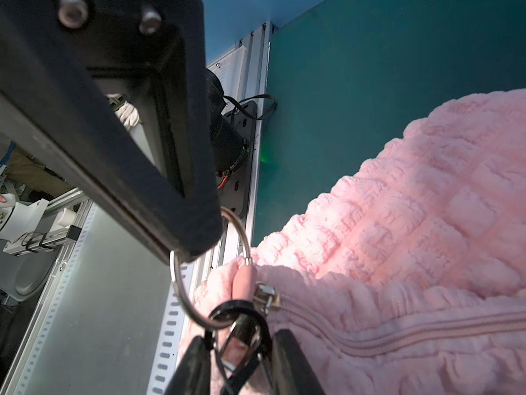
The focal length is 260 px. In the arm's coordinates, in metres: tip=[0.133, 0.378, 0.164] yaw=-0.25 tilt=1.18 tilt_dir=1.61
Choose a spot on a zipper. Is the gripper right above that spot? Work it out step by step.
Zipper: pixel (425, 326)
Spot straight below the gripper: (245, 357)
Gap right in the picture ~ 0.056 m
Gap up in the picture ~ 0.018 m
Picture right, in the arm's axes = (cos(yaw), sin(yaw)) = (cos(-0.25), sin(-0.25)) = (0.969, -0.247)
Picture up, in the arm's axes = (-sin(yaw), cos(yaw)) = (0.247, 0.969)
Move = gap right * picture right + gap up * picture up = 0.056 * (0.969, -0.247) + 0.018 * (0.247, 0.969) = (0.059, 0.004) m
Target = tip + move = (0.133, 0.378) + (0.059, 0.004) = (0.192, 0.382) m
Length of the move = sqrt(0.059**2 + 0.004**2) = 0.059 m
Lined up (within 0.02 m)? 0.059 >= 0.02, so no
